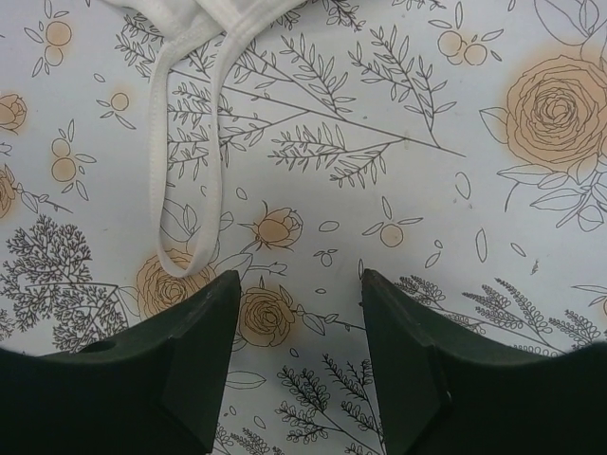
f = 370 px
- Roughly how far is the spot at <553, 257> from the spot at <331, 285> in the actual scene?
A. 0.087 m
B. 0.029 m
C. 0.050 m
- A
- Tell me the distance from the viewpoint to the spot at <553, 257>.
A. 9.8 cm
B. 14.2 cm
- B
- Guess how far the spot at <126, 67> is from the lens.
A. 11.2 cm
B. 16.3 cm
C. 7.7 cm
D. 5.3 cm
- B
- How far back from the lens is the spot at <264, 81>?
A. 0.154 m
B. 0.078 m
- A
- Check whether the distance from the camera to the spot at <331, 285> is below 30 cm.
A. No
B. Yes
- B
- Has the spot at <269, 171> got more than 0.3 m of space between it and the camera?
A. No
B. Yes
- A
